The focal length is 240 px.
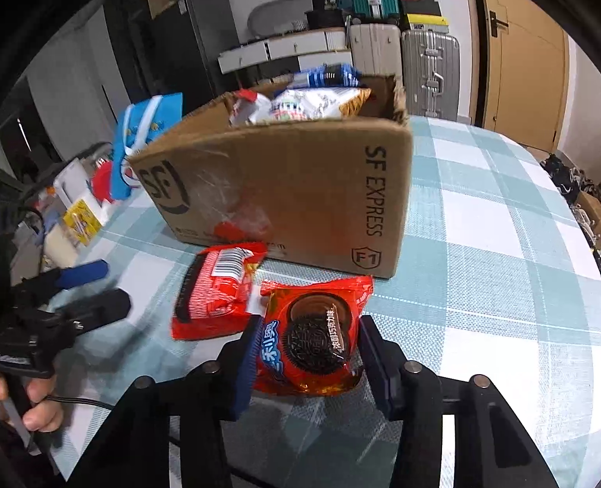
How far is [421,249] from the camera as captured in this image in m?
0.18

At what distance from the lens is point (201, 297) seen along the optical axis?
0.476 ft

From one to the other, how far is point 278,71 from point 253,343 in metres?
2.08

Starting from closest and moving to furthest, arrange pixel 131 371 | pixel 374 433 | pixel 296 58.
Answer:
pixel 374 433 < pixel 131 371 < pixel 296 58

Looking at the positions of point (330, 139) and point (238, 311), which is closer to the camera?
point (330, 139)

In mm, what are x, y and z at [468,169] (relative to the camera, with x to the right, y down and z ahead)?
(220, -104, 251)

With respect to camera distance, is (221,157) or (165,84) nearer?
(221,157)

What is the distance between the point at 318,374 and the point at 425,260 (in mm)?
127

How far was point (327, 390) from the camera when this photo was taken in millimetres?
93

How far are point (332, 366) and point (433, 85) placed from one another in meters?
1.72

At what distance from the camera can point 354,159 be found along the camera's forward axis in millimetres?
103

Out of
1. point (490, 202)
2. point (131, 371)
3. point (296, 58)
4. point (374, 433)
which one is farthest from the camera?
point (296, 58)

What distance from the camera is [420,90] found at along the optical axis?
3.942ft

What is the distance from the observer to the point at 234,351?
8.6 centimetres

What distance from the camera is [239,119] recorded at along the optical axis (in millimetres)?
167

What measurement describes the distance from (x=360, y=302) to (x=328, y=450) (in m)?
0.09

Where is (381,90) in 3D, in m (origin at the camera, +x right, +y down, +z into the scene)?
(0.080, -0.159, 0.200)

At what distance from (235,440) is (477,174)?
0.37m

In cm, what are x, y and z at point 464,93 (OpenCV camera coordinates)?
(136.9, -134.0, 139.5)

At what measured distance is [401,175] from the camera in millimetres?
100

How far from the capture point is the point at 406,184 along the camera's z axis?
0.10 meters

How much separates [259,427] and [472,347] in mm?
143
